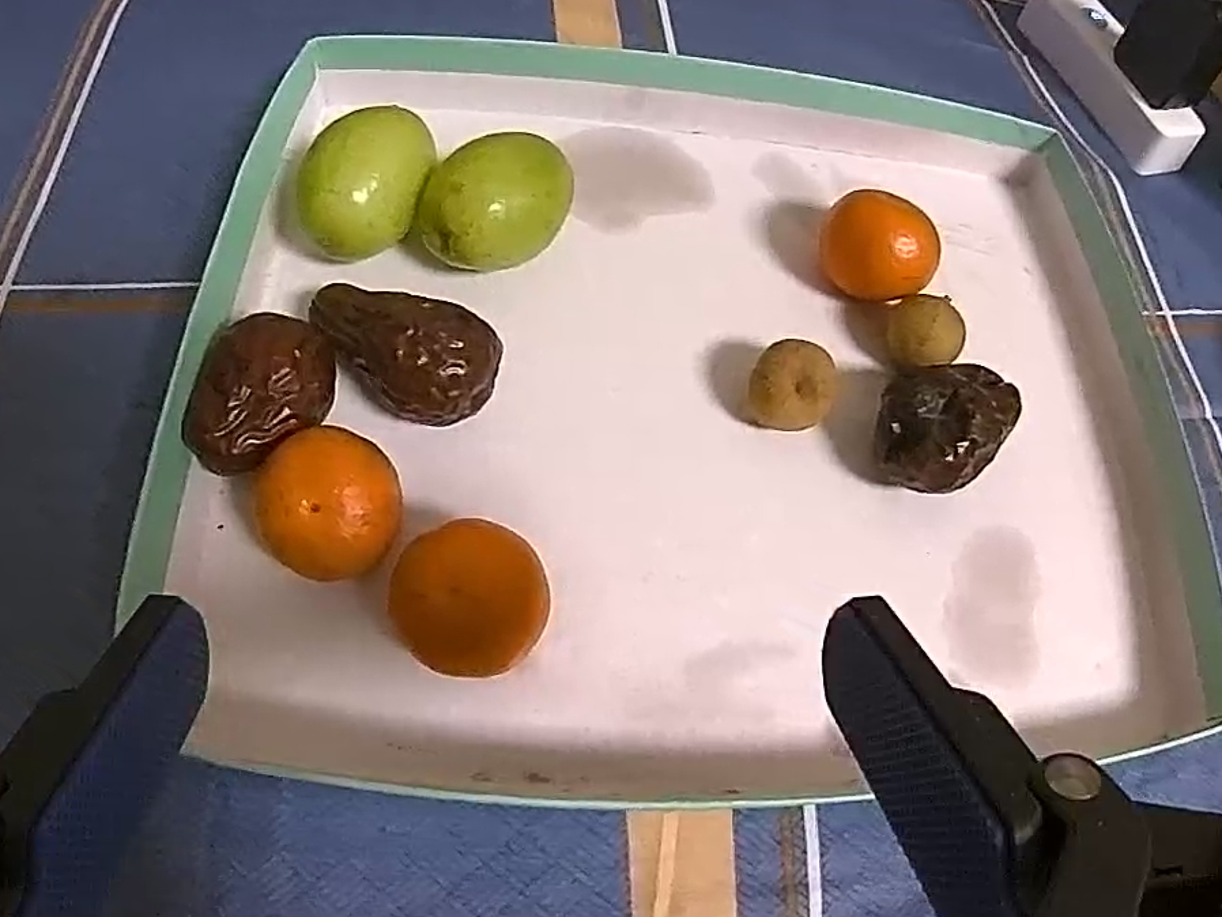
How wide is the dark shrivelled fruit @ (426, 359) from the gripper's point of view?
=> ~3.0 cm
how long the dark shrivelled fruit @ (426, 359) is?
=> ~4.4 cm
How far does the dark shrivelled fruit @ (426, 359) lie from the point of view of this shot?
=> ~20.2 cm
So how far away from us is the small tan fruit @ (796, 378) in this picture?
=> ~21.1 cm
